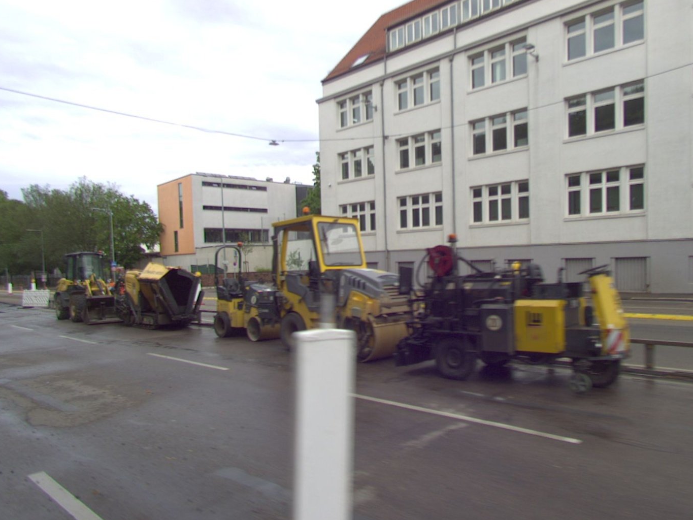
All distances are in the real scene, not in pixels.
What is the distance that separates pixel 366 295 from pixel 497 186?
21492 millimetres

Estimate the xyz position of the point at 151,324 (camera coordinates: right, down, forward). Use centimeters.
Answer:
(-602, 194, 1604)

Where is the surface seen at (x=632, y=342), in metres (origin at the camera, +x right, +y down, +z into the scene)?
(3.51, 0.97, 6.00)

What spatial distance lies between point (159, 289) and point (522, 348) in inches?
456

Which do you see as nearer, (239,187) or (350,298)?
(350,298)

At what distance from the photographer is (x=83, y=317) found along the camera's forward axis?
18805 mm

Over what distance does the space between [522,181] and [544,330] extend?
2244cm

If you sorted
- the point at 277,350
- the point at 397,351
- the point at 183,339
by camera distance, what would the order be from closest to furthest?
the point at 397,351, the point at 277,350, the point at 183,339

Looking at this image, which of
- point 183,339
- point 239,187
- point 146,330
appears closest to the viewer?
point 183,339

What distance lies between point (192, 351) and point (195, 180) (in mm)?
60951

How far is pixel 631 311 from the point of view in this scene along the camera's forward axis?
19.7 ft

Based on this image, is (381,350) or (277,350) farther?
(277,350)

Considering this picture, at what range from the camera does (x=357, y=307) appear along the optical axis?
8.77 meters

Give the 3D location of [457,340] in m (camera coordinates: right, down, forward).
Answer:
(1.57, 1.11, 7.09)

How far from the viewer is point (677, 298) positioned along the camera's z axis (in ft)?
64.0

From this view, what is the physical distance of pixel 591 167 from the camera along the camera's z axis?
79.3 ft

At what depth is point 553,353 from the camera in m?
6.42

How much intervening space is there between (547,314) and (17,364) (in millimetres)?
9095

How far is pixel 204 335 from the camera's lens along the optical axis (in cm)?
1379

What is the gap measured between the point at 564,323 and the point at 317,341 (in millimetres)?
5223

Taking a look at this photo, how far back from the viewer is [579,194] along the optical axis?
1041 inches

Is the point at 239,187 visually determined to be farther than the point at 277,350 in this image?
Yes

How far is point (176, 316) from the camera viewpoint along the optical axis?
50.2 feet
